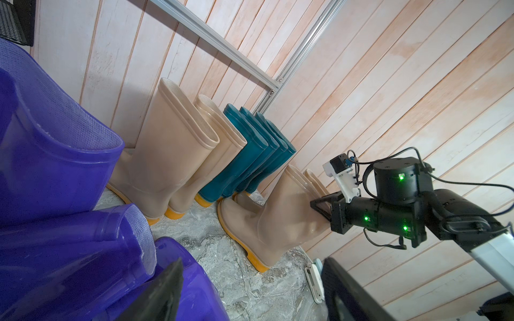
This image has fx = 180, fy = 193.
1. In OpenGL-style texture coordinates with v = 0 at the bottom of the image, which has the greater v, the beige boot at <177, 139> or the dark teal rain boot at <209, 193>?
the beige boot
2. Treating the image as a 2D array with row 0 at the bottom, is the dark teal rain boot at <209, 193> in a higher-numbered row than the beige boot at <177, 139>?
no
